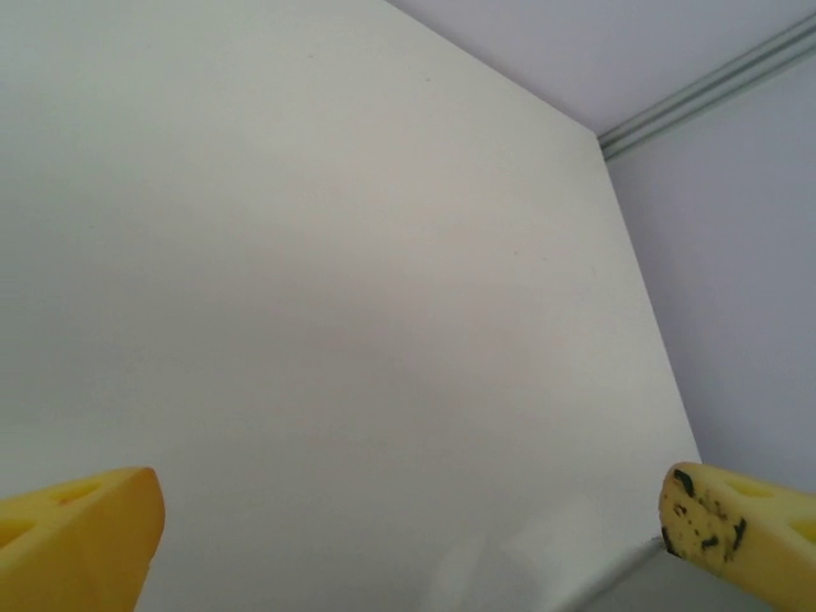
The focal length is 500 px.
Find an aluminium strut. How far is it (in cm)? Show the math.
Pixel: (714, 87)
Opposite edges: (704, 76), (720, 102)
Size in pixels = √((720 - 704)² + (102 - 76)²) = 31 px
Actual size ≈ 4.0 cm
Distance = focal length · actual size / size in pixels = 500 · 4.0 / 31 = 64.5 cm
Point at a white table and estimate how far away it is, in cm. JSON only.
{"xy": [319, 293], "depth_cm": 28.5}
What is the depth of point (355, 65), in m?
0.376
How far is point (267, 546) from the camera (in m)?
0.221
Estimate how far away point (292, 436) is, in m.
0.246
